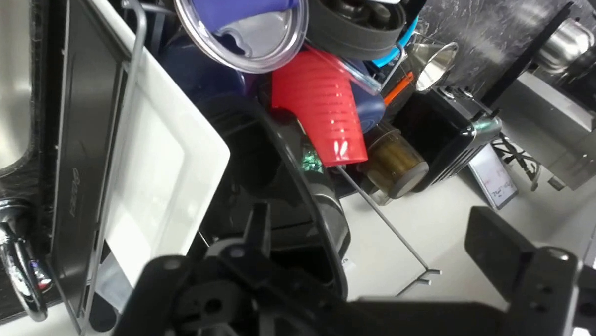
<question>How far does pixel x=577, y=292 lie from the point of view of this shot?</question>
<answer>About 9.0 centimeters from the camera.</answer>
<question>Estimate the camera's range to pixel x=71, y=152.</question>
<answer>About 29.5 centimeters.</answer>
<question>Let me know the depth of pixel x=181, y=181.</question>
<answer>Somewhere near 22.0 centimeters.</answer>
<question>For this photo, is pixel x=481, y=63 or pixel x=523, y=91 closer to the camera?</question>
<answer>That's pixel x=481, y=63.</answer>
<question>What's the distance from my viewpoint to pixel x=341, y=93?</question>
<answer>Maybe 26.6 centimeters.</answer>
